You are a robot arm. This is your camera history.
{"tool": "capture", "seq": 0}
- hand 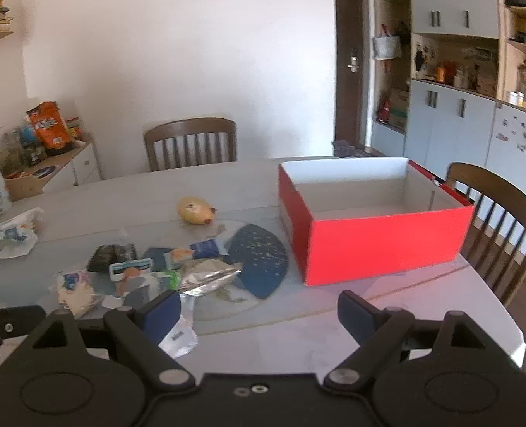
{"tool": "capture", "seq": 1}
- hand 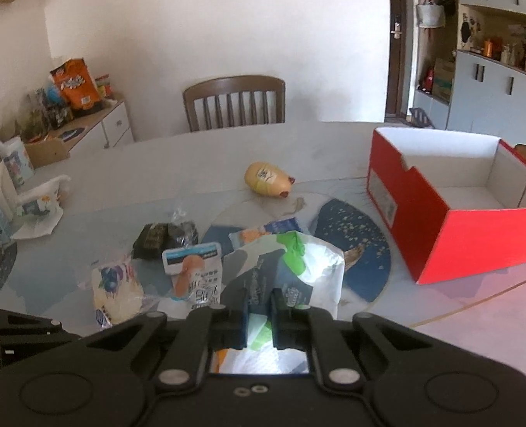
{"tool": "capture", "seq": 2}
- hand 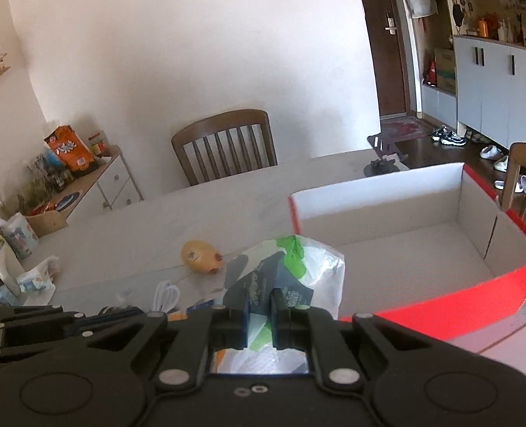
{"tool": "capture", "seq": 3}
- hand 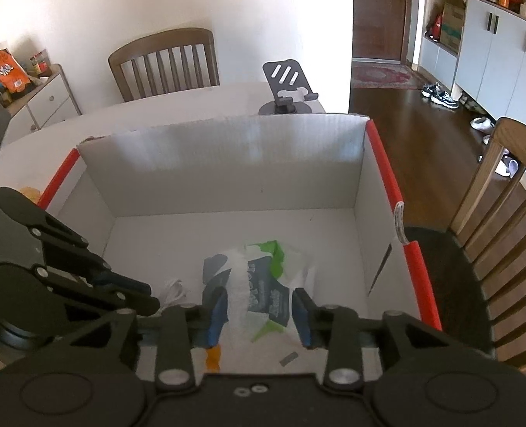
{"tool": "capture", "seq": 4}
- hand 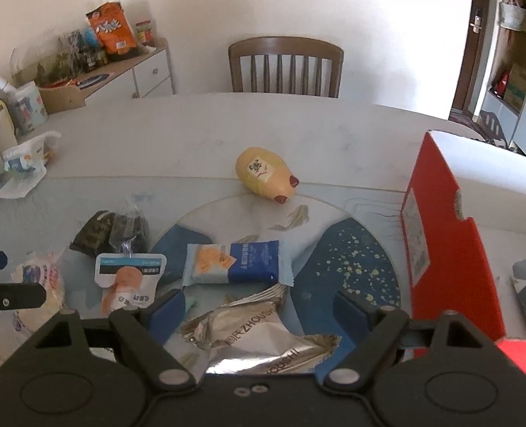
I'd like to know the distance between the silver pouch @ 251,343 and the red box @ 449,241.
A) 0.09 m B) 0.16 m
B)
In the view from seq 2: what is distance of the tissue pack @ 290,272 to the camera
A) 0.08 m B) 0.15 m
B)
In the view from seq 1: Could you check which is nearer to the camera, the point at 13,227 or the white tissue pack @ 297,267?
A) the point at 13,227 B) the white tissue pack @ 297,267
B)
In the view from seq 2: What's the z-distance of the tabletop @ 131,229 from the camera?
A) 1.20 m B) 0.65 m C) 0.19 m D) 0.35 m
B)
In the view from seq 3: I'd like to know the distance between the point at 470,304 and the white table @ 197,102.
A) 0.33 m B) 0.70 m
B)
